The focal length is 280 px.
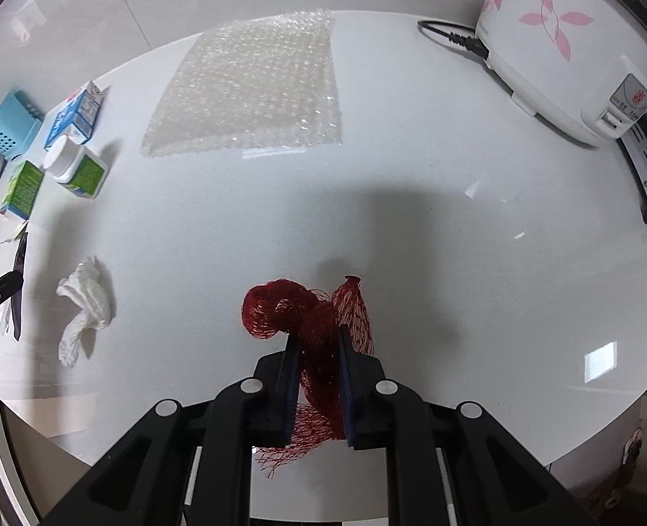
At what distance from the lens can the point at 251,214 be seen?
0.617 feet

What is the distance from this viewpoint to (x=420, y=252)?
0.176 meters

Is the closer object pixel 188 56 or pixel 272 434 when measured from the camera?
pixel 272 434

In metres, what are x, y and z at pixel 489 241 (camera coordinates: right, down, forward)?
(0.121, -0.016, 0.176)

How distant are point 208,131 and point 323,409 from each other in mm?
232

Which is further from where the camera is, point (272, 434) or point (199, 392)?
point (199, 392)

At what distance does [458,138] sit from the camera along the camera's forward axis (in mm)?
201

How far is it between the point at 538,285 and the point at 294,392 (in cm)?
19.5

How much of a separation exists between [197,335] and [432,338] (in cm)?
15.3

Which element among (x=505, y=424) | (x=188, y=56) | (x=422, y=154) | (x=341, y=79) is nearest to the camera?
(x=505, y=424)

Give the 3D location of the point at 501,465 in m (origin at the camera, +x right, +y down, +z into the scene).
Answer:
(0.045, 0.050, 0.044)

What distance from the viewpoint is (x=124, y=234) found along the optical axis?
0.628 feet

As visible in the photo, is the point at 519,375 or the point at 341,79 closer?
the point at 519,375

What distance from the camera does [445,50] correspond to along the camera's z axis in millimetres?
240

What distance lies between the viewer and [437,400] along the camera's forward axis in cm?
14.9

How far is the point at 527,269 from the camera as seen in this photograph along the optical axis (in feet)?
0.552

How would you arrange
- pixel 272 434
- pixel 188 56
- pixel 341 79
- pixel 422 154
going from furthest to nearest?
pixel 188 56 > pixel 341 79 > pixel 422 154 > pixel 272 434

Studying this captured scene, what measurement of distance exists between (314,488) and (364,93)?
314 mm

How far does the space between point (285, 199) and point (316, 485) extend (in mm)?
197

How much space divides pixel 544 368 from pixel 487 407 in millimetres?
58

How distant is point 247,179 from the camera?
0.645ft

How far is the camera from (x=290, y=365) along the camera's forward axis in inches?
3.35

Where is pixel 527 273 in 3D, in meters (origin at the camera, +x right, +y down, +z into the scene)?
(0.154, 0.008, 0.167)
